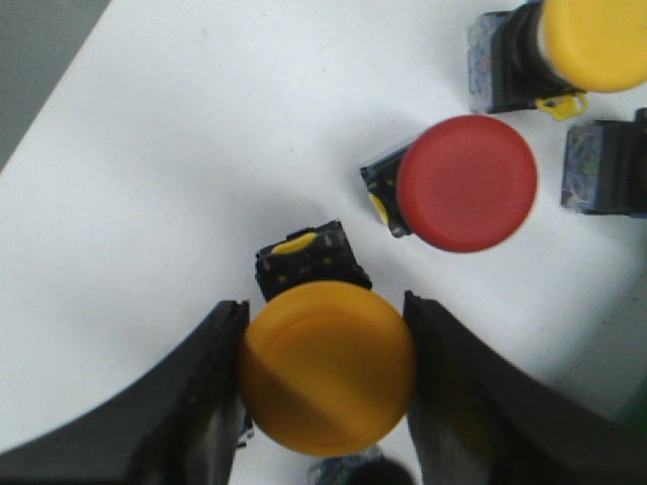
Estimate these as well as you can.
[request] Is distance camera to point x=69, y=147 smaller than 0.4 m? (Y/N)
[reply] Y
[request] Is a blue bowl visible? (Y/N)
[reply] N
[request] Where in the image can you see the table? It may not be in the frame, in which case answer "skip".
[reply] x=203, y=152
[request] Locate a glossy round yellow push-button and estimate the distance from the camera (m). It may not be in the frame, in which case answer "skip".
[reply] x=326, y=379, 0.106 m
[request] Could you check if the matte red mushroom button located at x=465, y=182 is closer to the camera than 0.067 m? (Y/N)
It may not be in the frame, in which case answer "skip".
[reply] N
